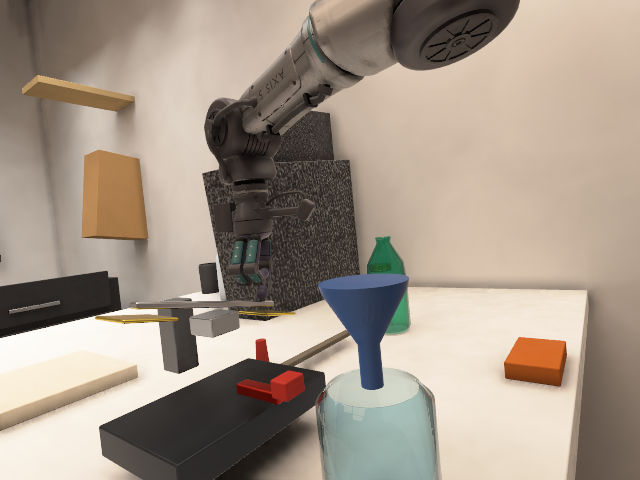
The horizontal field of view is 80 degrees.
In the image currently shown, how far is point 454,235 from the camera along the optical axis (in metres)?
1.077

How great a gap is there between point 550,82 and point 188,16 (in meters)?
1.488

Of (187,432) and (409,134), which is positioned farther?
(409,134)

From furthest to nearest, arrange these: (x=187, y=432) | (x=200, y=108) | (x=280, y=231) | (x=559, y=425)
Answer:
(x=200, y=108) > (x=280, y=231) > (x=559, y=425) > (x=187, y=432)

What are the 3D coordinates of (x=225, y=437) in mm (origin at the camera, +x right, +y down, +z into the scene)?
(-75, 156, 300)

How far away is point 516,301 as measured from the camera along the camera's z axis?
2.836ft

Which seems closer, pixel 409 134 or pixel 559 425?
pixel 559 425

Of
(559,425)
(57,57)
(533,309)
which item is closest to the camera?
(559,425)

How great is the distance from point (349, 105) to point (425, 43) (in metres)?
1.033

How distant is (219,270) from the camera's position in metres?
1.242

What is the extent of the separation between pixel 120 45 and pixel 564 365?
2.371m

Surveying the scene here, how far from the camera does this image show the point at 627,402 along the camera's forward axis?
87.9 cm

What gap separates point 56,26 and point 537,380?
317.7 cm

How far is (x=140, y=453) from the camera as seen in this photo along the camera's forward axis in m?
0.295

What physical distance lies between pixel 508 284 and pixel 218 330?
88.2 centimetres

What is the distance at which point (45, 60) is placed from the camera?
2582 mm

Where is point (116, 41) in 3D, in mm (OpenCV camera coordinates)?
(-1088, -1061, 2034)

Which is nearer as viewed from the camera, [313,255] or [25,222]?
[313,255]

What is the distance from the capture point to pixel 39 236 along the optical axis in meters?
2.640

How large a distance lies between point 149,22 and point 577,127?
1.891 m

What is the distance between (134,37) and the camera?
193.1 centimetres

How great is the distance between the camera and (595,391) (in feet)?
2.996

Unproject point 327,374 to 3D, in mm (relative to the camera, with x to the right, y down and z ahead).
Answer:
(11, 194, 548)
